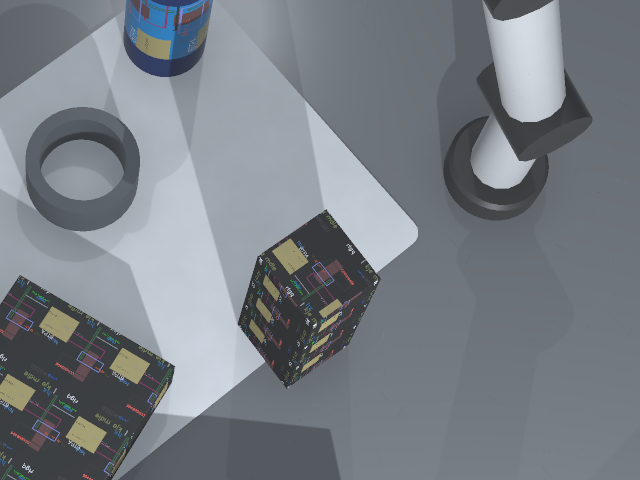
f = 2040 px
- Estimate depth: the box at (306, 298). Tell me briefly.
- I'd say 1.62 m.
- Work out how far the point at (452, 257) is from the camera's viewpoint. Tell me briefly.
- 1.85 m or so.
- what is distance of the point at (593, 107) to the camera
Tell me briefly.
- Depth: 1.92 m.
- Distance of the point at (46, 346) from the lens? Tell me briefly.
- 1.72 m, roughly.
